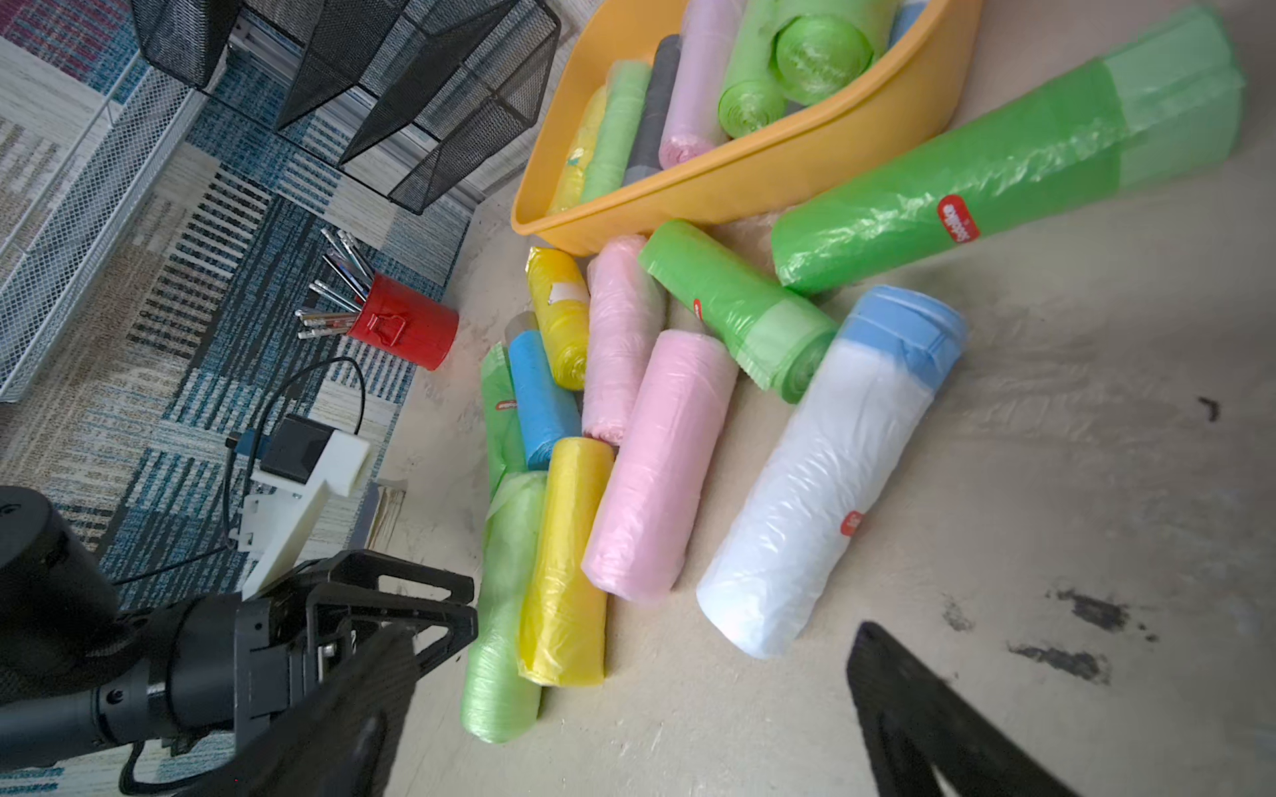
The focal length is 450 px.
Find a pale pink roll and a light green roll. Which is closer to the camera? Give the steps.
Pale pink roll: pixel (644, 519), depth: about 23.0 cm
Light green roll: pixel (631, 73), depth: about 38.5 cm
Compare the depths: 23.0 < 38.5
Closer: pale pink roll
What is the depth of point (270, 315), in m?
0.645
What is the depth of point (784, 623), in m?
0.177
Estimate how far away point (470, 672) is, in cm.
27.8
